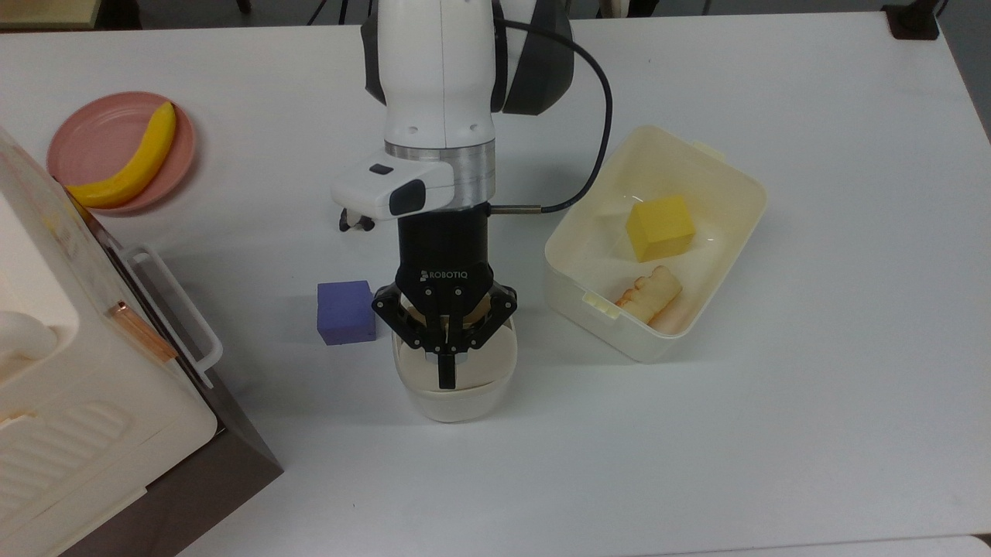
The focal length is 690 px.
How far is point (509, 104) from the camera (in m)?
0.604
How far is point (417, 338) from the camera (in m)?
0.604
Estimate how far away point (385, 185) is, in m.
0.490
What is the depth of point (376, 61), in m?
0.543
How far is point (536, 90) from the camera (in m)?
0.590
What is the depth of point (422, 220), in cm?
53.7
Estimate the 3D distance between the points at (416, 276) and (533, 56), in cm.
20.8
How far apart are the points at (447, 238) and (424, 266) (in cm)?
3.1
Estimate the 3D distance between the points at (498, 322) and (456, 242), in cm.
9.1
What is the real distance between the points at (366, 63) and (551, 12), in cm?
16.0
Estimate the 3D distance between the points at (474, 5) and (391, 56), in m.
0.069
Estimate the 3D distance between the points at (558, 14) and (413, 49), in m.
0.162
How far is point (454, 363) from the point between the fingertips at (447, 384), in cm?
2.7
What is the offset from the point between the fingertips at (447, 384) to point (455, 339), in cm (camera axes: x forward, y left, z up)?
-3.2, -0.9, 4.4
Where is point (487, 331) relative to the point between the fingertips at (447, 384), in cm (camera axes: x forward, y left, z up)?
-3.6, -3.7, 5.1
